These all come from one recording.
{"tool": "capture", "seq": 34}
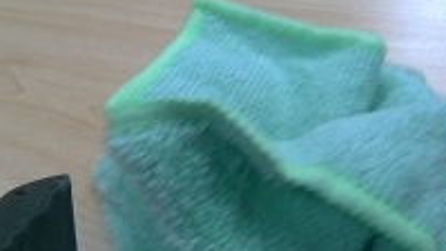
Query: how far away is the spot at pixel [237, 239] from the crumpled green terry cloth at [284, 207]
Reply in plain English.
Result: The actual distance between the crumpled green terry cloth at [284, 207] and the spot at pixel [237, 239] is close to 1.6 cm.
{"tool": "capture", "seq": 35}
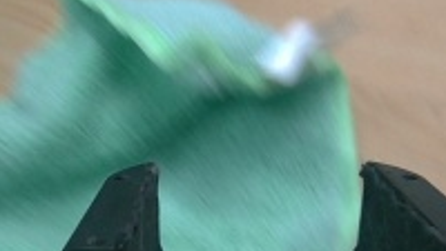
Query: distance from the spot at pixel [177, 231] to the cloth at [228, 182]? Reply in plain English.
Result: Between the spot at pixel [177, 231] and the cloth at [228, 182], the distance is 2.7 cm.
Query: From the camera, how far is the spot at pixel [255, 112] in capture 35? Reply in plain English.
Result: The camera is separated from the spot at pixel [255, 112] in capture 35 by 19.9 cm.
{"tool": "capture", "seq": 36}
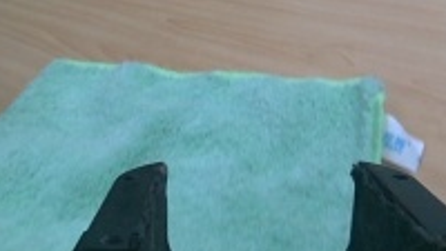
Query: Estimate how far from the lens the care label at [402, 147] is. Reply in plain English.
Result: The care label at [402, 147] sits 25.0 cm from the camera.
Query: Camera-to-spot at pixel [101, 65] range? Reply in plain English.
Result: The spot at pixel [101, 65] sits 35.1 cm from the camera.
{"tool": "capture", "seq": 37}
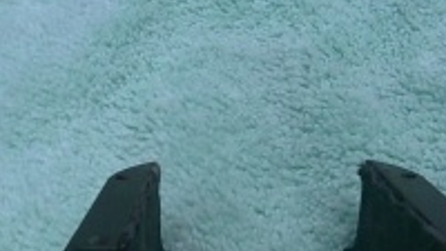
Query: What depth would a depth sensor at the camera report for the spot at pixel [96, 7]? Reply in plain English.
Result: In camera coordinates, the spot at pixel [96, 7] has a depth of 16.6 cm.
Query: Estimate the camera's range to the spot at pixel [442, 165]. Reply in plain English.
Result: The spot at pixel [442, 165] sits 9.9 cm from the camera.
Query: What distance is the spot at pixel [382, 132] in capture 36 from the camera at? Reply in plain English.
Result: The spot at pixel [382, 132] in capture 36 appears at a camera distance of 25.6 cm.
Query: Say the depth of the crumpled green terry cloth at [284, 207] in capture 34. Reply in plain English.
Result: The z-distance from the camera to the crumpled green terry cloth at [284, 207] in capture 34 is 13.1 cm.
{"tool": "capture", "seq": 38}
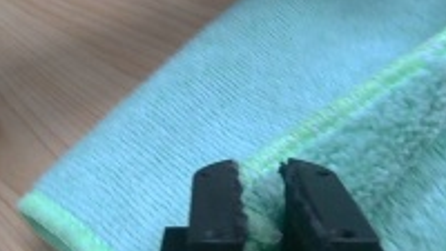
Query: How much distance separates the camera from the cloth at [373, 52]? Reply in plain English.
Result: The image puts the cloth at [373, 52] at a depth of 17.9 cm.
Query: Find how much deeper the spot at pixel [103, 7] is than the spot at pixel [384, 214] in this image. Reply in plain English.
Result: The depth offset of the spot at pixel [103, 7] relative to the spot at pixel [384, 214] is 13.0 cm.
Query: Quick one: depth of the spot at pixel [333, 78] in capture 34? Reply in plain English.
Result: Measured from the camera, the spot at pixel [333, 78] in capture 34 is 15.4 cm away.
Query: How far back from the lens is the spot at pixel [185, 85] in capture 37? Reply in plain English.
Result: The spot at pixel [185, 85] in capture 37 lies at roughly 13.0 cm from the camera.
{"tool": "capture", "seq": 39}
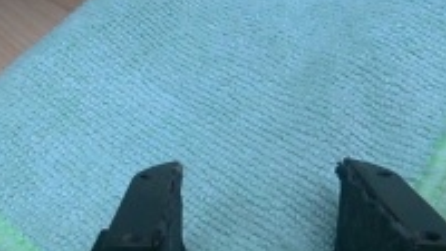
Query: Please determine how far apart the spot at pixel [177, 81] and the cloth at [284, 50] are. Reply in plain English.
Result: Between the spot at pixel [177, 81] and the cloth at [284, 50], the distance is 3.2 cm.
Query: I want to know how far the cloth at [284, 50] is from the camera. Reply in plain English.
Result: The estimated depth of the cloth at [284, 50] from the camera is 14.1 cm.
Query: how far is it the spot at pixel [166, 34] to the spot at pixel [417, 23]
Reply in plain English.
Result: A string stretched from the spot at pixel [166, 34] to the spot at pixel [417, 23] would measure 7.5 cm.
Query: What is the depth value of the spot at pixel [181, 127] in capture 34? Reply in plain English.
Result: In camera coordinates, the spot at pixel [181, 127] in capture 34 has a depth of 12.6 cm.
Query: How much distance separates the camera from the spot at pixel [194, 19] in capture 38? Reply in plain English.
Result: Looking through the camera, the spot at pixel [194, 19] in capture 38 is about 22.8 cm away.
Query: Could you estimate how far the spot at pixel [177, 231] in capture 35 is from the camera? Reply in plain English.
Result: The scene depth at the spot at pixel [177, 231] in capture 35 is 17.3 cm.
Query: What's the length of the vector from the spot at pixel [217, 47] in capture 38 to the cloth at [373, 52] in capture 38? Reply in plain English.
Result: Going straight from the spot at pixel [217, 47] in capture 38 to the cloth at [373, 52] in capture 38 covers 5.9 cm.
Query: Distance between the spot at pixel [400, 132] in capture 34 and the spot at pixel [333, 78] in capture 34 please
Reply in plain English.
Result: As the crow flies, the spot at pixel [400, 132] in capture 34 to the spot at pixel [333, 78] in capture 34 is 3.4 cm.
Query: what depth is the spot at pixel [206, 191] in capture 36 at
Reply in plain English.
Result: The spot at pixel [206, 191] in capture 36 is at a depth of 24.2 cm.
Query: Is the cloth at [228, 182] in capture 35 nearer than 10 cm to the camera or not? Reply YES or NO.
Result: NO.
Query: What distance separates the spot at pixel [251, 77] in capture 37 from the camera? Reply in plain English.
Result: The image puts the spot at pixel [251, 77] in capture 37 at a depth of 12.9 cm.
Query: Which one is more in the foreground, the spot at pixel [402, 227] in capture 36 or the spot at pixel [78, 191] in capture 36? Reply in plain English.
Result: Of the spot at pixel [402, 227] in capture 36 and the spot at pixel [78, 191] in capture 36, the shallower in depth is the spot at pixel [402, 227] in capture 36.
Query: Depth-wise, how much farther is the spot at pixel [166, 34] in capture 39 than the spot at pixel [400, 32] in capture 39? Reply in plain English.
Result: The spot at pixel [166, 34] in capture 39 is more remote from the camera than the spot at pixel [400, 32] in capture 39 by 2.5 cm.
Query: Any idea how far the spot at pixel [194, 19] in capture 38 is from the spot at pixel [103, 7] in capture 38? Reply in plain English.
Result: As the crow flies, the spot at pixel [194, 19] in capture 38 to the spot at pixel [103, 7] in capture 38 is 5.3 cm.
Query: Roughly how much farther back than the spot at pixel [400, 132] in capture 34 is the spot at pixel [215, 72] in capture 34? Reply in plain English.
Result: Seen from the camera, the spot at pixel [215, 72] in capture 34 lies further off than the spot at pixel [400, 132] in capture 34 by about 2.0 cm.
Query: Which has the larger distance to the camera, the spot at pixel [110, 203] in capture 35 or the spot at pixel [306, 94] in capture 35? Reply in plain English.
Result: Of the spot at pixel [110, 203] in capture 35 and the spot at pixel [306, 94] in capture 35, the one with the larger depth is the spot at pixel [306, 94] in capture 35.
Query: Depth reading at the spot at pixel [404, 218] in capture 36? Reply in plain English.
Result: The spot at pixel [404, 218] in capture 36 is at a depth of 7.7 cm.
